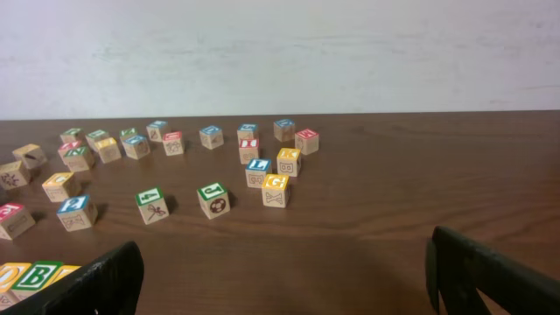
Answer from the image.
lateral correction for the block at x=213, y=197 = left
axial distance tip to the block at x=213, y=197 (millimetres) = 218
